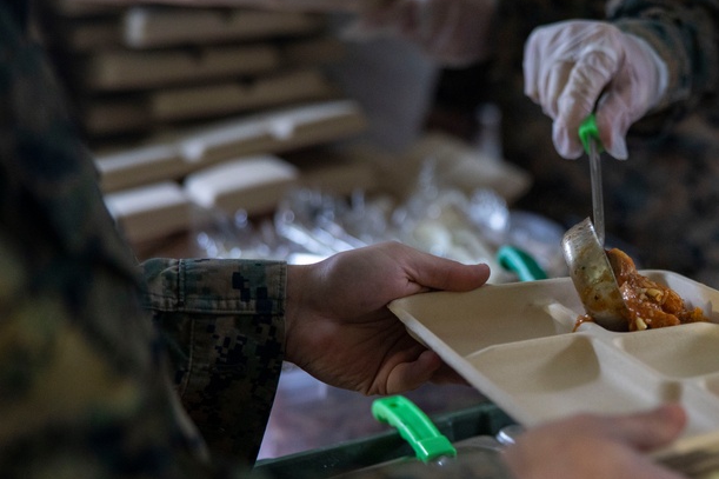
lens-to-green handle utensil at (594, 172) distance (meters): 1.088
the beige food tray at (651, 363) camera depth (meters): 0.913
